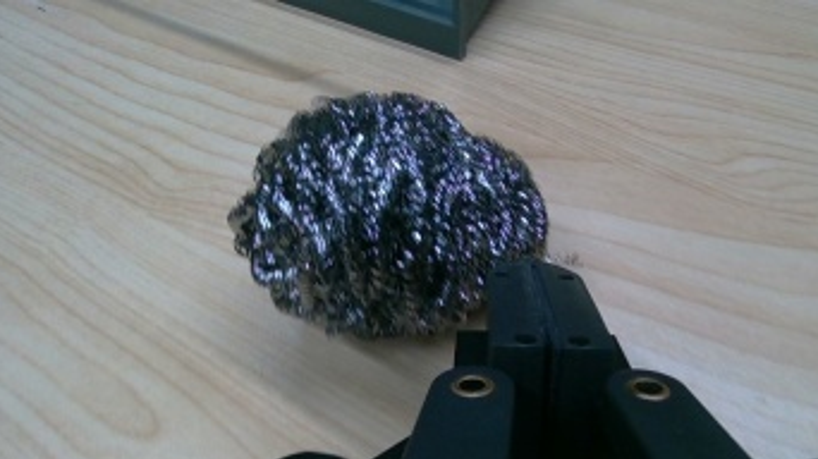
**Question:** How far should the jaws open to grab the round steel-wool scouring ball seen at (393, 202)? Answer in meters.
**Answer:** 0.058 meters.

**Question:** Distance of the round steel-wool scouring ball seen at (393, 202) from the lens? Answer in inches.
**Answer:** 4.0 inches.

